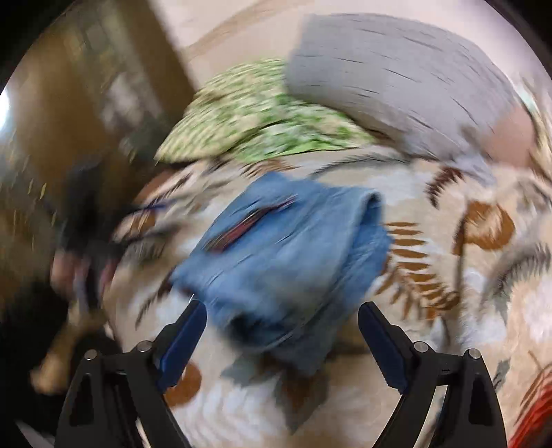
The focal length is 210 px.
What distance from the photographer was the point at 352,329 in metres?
0.19

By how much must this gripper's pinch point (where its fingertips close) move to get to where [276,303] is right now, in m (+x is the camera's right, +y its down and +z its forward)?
(-0.003, 0.010, 0.028)

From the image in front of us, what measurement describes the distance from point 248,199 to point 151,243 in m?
0.26

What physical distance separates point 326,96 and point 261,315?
0.47m

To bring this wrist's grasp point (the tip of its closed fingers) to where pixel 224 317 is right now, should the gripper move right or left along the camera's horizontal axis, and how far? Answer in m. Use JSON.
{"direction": "left", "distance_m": 0.049}

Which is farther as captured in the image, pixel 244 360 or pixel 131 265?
pixel 131 265

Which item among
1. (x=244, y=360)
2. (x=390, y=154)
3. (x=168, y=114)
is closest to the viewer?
(x=244, y=360)

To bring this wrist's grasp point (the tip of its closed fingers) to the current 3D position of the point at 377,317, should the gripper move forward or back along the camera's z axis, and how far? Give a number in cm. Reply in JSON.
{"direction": "back", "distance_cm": 3.8}

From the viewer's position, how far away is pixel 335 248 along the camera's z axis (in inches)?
6.45

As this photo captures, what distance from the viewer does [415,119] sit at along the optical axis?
271mm

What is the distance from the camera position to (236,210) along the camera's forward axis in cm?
26.9

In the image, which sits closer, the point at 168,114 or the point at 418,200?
the point at 418,200

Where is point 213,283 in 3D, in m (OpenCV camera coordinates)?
(-0.060, 0.037, 0.185)

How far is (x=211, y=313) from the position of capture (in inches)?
7.27

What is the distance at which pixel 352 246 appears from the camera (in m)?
0.18

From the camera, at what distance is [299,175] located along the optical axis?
0.40 metres

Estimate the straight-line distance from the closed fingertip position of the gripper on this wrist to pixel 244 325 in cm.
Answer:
5.6

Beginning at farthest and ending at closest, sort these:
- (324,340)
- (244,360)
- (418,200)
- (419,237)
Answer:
(418,200), (419,237), (244,360), (324,340)

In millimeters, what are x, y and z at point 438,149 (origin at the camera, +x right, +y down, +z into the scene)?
(285, -168, 272)

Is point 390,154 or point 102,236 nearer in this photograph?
point 102,236

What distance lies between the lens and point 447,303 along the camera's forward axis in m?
0.16

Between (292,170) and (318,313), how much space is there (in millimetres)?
330

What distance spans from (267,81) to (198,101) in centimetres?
32.1

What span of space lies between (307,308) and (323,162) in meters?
0.34

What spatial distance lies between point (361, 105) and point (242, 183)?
1.005 feet

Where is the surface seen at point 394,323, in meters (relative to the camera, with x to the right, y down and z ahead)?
(0.115, 0.080, 0.178)

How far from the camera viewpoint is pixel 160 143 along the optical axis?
0.96 m
